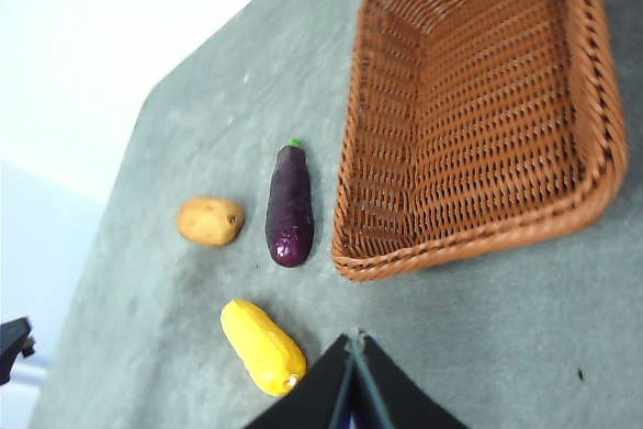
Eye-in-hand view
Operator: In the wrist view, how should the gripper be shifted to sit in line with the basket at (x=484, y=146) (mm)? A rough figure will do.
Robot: Shift it 89 mm right and 14 mm up.
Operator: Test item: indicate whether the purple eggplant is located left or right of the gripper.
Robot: Confirmed: left.
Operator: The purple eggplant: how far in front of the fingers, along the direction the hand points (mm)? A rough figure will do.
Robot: 319 mm forward.
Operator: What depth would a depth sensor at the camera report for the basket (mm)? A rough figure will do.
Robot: It's about 351 mm away.
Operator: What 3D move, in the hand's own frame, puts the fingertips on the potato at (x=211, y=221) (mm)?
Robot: Move 160 mm left, 92 mm down and 395 mm forward.
